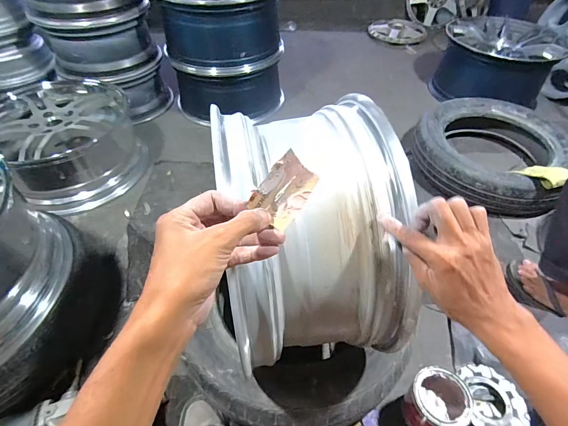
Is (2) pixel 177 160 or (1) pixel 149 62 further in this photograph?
(1) pixel 149 62

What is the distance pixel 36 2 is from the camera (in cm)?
117.2

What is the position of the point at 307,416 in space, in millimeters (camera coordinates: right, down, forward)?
(42, 354, 562)

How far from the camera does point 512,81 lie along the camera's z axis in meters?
1.322

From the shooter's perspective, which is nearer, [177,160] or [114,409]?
[114,409]

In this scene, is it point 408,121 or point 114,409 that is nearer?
point 114,409

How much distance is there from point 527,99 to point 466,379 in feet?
4.116

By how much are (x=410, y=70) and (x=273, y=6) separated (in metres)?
0.832

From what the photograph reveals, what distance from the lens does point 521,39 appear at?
1415 millimetres

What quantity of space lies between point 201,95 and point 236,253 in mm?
1301

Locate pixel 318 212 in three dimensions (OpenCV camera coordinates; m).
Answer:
(0.044, -0.001, 0.411)

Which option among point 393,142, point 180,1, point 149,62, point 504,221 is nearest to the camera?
point 393,142

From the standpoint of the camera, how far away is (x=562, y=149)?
40.85 inches

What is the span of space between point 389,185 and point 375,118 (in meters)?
0.106

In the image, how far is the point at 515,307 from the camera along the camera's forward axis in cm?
32.8

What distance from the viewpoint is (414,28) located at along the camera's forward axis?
2003 millimetres

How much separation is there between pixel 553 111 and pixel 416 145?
0.793 m

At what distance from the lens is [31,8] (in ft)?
3.866

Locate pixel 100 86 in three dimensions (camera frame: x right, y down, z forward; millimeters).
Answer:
(-645, -443, 1144)

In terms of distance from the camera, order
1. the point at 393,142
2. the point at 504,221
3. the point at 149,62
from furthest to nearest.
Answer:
the point at 149,62 → the point at 504,221 → the point at 393,142

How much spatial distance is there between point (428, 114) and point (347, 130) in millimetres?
868

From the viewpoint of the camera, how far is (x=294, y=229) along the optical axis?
406mm

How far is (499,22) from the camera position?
58.62 inches
